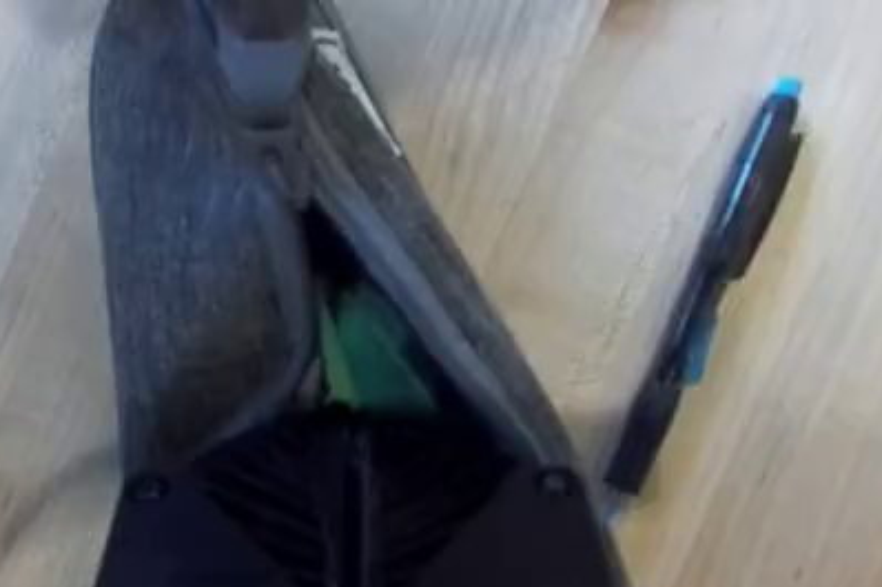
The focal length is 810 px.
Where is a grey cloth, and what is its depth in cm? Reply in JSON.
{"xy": [207, 264], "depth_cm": 19.9}
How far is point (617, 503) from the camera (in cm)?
25.1
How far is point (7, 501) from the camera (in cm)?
25.2
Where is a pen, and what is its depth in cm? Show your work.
Location: (752, 189)
Endpoints: (621, 491), (799, 83)
Size in the image = √((799 − 621)² + (491 − 83)²) = 445 px
Actual size ≈ 13.3 cm
Depth = focal length × actual size ÷ size in the image = 810 × 13.3 ÷ 445 = 24.2 cm
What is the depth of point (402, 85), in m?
0.250
